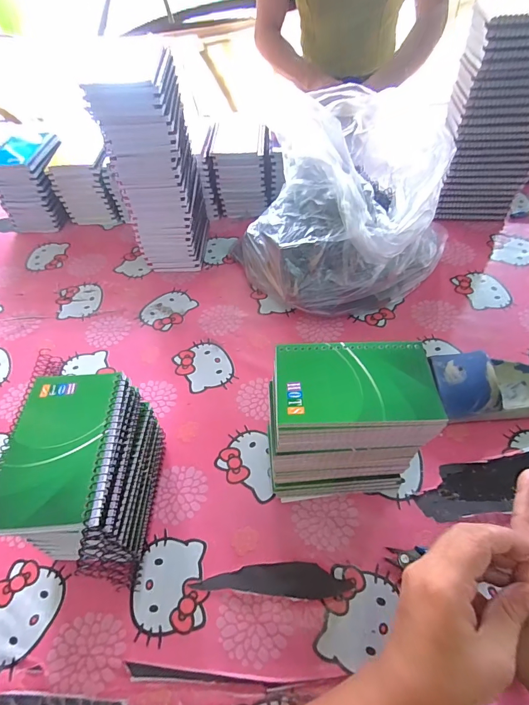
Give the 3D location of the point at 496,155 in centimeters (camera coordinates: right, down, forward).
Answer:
(37.1, -31.5, 59.7)

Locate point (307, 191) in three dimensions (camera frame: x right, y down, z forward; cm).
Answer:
(6.1, -22.6, 52.5)

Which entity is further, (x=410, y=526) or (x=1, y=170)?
(x=1, y=170)

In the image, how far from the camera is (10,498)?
276 mm

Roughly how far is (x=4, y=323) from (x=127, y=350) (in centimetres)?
22.3

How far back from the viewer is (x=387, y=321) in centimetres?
55.0

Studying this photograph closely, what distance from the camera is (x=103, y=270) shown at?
25.66 inches

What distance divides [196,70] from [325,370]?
164.7 cm

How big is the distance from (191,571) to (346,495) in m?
0.174

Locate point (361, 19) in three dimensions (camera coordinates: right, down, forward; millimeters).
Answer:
(256, -877, 983)

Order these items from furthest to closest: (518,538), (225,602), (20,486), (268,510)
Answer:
(268,510) → (225,602) → (20,486) → (518,538)

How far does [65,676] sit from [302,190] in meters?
0.592

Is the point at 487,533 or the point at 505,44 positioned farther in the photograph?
the point at 505,44

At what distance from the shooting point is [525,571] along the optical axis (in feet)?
0.820

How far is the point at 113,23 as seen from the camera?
54.70 inches

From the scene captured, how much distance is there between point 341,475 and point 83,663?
28.1 cm

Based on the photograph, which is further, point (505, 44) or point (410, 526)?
point (505, 44)

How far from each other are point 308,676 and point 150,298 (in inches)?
20.17

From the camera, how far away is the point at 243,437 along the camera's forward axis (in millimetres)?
450

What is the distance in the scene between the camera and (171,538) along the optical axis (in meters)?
0.384

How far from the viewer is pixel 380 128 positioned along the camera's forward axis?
55.4 cm

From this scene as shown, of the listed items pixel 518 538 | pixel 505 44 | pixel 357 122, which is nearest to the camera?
pixel 518 538

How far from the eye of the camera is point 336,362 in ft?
1.072
